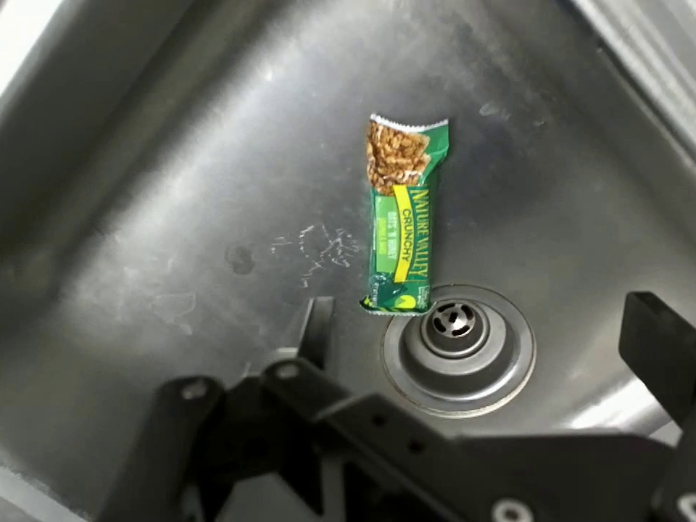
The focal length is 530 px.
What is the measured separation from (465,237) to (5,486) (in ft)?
1.030

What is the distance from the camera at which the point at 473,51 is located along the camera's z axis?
30.5 cm

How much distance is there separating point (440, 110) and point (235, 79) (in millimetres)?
127

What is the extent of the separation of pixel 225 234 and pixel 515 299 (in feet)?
0.686

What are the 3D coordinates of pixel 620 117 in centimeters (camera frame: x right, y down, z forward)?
(11.9, -6.3, 22.4)

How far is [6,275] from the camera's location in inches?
14.05

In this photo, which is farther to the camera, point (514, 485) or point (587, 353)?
point (587, 353)

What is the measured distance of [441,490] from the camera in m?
0.073

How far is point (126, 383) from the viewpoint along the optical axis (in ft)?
1.318

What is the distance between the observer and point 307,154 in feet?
1.118

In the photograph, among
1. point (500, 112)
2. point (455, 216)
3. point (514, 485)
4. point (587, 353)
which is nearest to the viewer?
point (514, 485)

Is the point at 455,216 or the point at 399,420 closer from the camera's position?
the point at 399,420

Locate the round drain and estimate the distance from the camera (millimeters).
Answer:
[458,355], 411 millimeters

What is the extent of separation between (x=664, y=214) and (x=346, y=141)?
7.98 inches

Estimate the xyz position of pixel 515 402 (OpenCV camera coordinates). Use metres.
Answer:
(0.130, 0.109, 0.404)

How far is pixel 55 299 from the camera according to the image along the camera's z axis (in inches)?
15.24

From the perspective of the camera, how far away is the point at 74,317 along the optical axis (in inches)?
15.55

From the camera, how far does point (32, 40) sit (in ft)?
0.684
